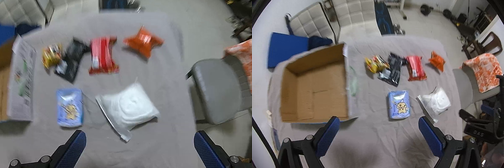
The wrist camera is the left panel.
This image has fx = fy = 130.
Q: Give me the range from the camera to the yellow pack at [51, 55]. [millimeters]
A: I'd estimate 322 millimeters.
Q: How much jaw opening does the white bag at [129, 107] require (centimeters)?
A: roughly 11.7 centimeters
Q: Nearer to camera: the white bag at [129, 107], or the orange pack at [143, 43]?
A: Going with the white bag.
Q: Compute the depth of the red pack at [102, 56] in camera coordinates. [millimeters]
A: That's 349 millimeters.
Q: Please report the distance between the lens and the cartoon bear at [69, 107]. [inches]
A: The depth is 12.3 inches.
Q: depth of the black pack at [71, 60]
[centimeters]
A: It's roughly 34.7 centimeters from the lens.
